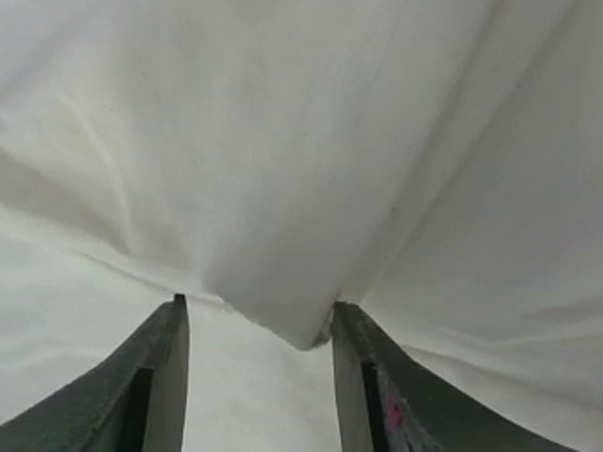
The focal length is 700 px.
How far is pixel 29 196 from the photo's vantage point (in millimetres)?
174

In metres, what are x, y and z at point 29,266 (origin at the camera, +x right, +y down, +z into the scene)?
(-0.076, 0.011, 0.192)

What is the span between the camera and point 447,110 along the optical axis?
143mm

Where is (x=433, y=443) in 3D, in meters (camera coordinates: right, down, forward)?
(0.014, 0.024, 0.077)

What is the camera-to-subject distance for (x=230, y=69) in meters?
0.152

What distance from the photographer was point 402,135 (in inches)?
5.81

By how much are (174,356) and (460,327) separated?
7.1 cm

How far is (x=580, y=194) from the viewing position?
0.143 metres

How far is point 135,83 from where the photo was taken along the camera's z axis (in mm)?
158

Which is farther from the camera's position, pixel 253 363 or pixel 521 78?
pixel 253 363

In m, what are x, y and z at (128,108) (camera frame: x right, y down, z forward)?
(-0.040, -0.027, 0.161)

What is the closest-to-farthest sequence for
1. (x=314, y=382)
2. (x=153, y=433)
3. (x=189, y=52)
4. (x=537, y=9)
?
1. (x=153, y=433)
2. (x=537, y=9)
3. (x=189, y=52)
4. (x=314, y=382)

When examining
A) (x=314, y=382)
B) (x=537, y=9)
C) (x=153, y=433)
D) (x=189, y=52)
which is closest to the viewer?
(x=153, y=433)

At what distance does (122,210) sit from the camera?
17.0 cm

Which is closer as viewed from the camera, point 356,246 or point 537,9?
point 537,9

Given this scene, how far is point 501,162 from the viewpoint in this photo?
14.5 cm

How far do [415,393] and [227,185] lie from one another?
0.079 meters

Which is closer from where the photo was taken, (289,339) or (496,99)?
(496,99)

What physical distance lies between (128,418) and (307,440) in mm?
110

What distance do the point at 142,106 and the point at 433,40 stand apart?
0.218 ft

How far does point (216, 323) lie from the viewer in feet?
0.590

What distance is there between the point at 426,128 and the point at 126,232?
0.076 m

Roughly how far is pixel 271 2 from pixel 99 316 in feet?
0.326
